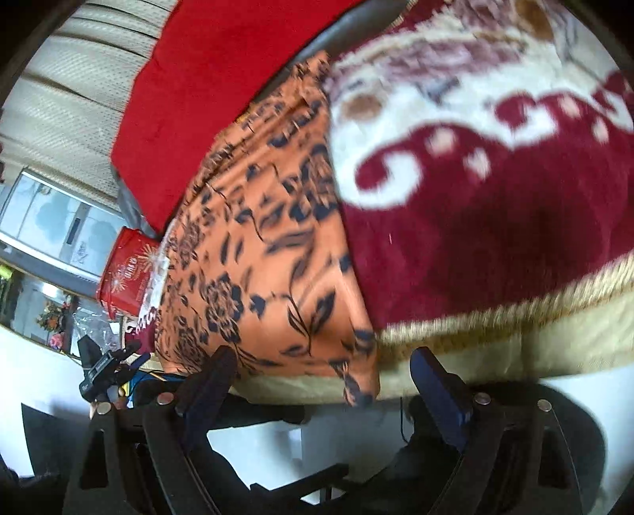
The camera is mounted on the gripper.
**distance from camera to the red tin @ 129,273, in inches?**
28.6 in from the camera.

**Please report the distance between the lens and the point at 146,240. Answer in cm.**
The camera is 80.1 cm from the point at 146,240.

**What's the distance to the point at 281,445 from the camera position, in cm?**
Somewhere near 86.9 cm.

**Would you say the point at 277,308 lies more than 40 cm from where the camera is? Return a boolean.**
False

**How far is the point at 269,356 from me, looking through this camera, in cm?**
The depth is 21.6 cm.

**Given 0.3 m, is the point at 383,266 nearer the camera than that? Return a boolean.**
True

